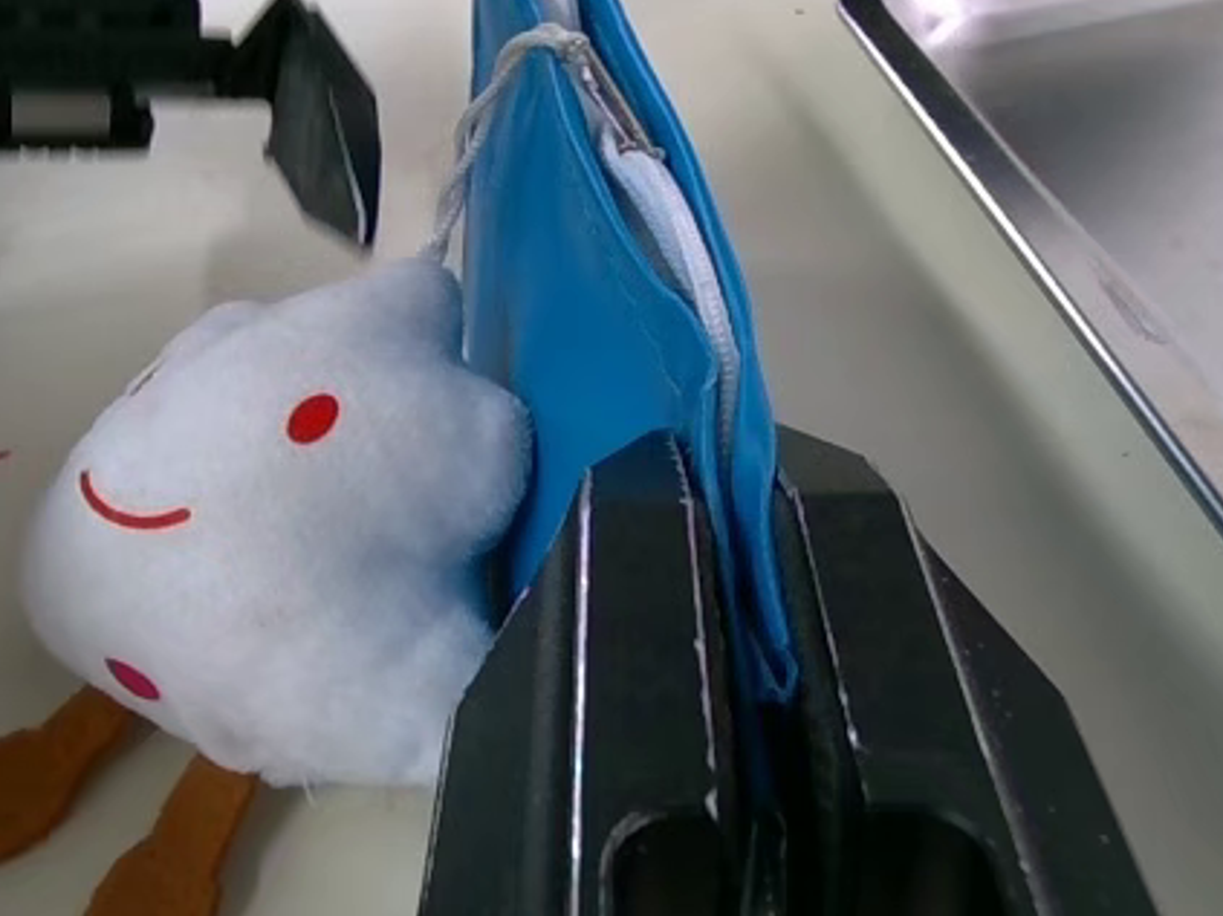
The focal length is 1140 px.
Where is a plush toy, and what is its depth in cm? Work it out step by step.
Position in the image: (258, 541)
Opposite edges: (84, 438), (417, 784)
Span in the image = sqrt((417 - 84)^2 + (784 - 438)^2) = 480 px
Actual span: about 6.8 cm
Distance = focal length * actual span / span in the image = 1140 * 6.8 / 480 = 16.1 cm
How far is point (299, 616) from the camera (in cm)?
14.7
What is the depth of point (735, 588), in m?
0.075
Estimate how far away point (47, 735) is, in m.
0.174
